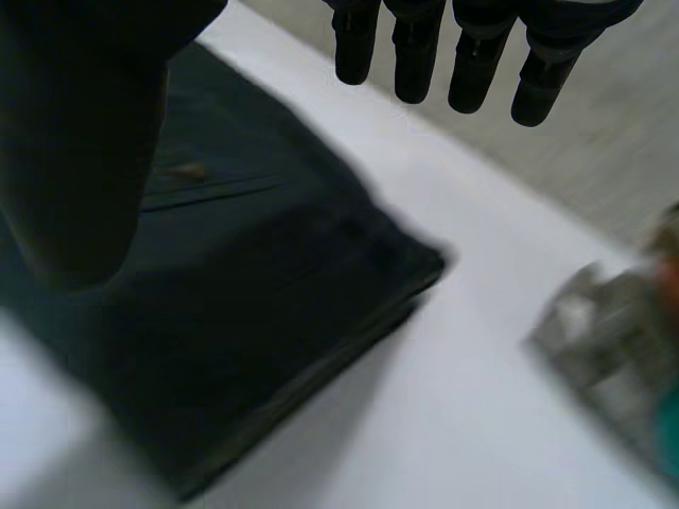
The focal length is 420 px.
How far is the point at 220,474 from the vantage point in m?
0.153

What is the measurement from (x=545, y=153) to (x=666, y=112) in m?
0.142

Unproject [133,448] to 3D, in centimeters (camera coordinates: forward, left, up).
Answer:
(14.9, 7.3, -7.1)

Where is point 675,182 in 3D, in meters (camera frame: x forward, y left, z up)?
(0.549, -0.450, 0.091)

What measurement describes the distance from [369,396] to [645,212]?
1.870 ft

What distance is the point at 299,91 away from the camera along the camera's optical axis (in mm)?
489

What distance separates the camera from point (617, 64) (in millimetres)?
525

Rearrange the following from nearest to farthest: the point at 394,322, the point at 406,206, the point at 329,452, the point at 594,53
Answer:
1. the point at 329,452
2. the point at 394,322
3. the point at 406,206
4. the point at 594,53

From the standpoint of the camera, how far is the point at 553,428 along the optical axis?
24.8cm

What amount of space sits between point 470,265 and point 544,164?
0.345m

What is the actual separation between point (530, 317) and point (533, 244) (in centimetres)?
15.5

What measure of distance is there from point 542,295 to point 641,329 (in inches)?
4.59

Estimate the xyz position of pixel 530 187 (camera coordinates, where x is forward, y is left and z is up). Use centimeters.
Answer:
(62.7, -29.4, 9.6)

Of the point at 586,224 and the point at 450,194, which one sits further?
the point at 586,224

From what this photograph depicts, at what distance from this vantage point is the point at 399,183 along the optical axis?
0.417 metres

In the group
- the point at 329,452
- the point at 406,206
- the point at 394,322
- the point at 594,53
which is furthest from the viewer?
the point at 594,53

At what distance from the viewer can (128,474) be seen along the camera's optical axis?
0.143 m

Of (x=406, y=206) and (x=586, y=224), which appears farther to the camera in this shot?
(x=586, y=224)

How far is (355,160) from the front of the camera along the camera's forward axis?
41.1cm

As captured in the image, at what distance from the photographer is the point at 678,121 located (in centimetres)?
52.3

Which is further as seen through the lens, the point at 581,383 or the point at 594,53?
the point at 594,53

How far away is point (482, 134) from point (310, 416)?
55.7cm

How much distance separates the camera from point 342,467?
174mm
